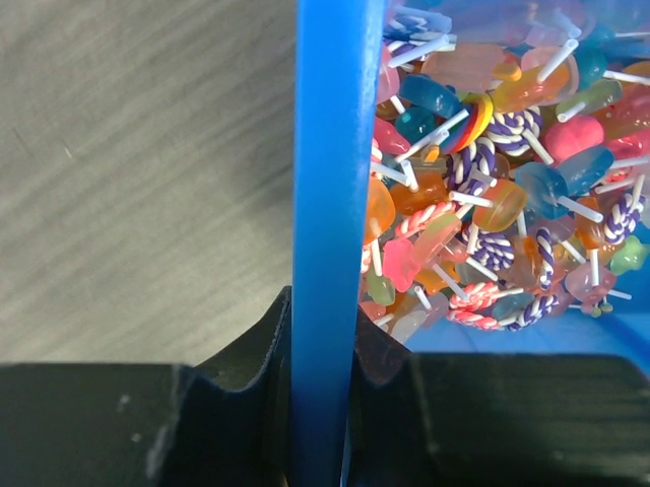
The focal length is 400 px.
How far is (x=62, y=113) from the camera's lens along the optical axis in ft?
0.507

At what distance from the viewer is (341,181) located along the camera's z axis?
64 mm

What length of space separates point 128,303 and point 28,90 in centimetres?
9.8

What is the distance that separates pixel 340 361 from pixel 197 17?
0.136m

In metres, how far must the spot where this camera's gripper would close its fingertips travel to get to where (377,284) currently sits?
0.030

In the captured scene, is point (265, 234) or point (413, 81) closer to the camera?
point (413, 81)

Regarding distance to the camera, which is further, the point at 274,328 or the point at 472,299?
the point at 472,299

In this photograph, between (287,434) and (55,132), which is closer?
(287,434)

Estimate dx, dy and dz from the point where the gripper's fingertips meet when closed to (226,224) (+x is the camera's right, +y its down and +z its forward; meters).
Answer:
(-0.041, -0.028, 0.031)

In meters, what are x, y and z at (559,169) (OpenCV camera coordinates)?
(0.092, -0.030, 0.155)

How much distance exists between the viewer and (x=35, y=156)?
160mm

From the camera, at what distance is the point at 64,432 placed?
3.0 cm

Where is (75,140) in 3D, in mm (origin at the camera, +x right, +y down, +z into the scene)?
(-101, -42, 159)

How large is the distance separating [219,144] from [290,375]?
116 mm

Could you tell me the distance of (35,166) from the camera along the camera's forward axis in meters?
0.162

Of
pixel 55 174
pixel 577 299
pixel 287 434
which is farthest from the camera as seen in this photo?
pixel 577 299

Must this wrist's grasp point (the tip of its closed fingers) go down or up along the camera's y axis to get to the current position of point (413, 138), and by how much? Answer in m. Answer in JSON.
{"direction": "up", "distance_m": 0.057}

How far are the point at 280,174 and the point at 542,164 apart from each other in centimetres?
10.6

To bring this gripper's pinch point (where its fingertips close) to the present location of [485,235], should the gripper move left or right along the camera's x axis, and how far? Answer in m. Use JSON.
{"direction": "right", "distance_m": 0.071}

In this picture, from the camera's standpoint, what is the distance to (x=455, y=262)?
17.1cm

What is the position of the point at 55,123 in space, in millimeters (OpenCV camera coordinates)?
(-107, -48, 156)

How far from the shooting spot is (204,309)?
19.7cm

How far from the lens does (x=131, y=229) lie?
177 mm

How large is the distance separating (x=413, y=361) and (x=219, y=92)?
0.485ft

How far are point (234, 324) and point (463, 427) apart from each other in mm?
183

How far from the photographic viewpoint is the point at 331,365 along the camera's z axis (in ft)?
0.256

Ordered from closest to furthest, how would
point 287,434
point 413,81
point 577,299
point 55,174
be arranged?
point 287,434 < point 413,81 < point 55,174 < point 577,299
